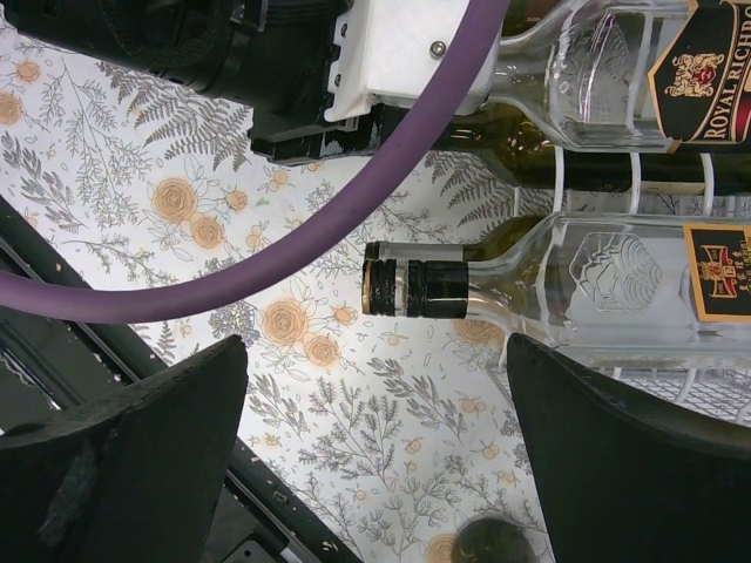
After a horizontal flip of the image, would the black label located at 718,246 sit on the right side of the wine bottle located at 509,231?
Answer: no
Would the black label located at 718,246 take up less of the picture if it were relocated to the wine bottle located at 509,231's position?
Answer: yes
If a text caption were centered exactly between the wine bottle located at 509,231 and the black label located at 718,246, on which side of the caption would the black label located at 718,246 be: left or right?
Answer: right
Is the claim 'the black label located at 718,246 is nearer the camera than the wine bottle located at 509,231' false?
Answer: no
